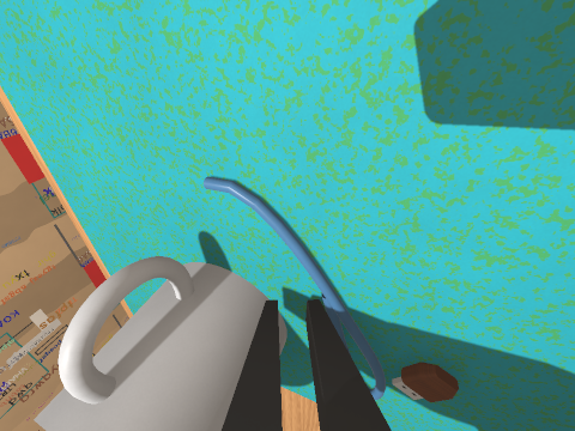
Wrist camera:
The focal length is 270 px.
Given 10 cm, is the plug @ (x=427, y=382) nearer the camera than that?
no

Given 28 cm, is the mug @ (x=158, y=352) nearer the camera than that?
yes

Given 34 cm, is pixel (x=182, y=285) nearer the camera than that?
yes

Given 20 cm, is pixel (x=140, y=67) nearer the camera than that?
yes

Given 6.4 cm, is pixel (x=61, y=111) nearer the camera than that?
no

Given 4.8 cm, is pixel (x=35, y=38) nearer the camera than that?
no

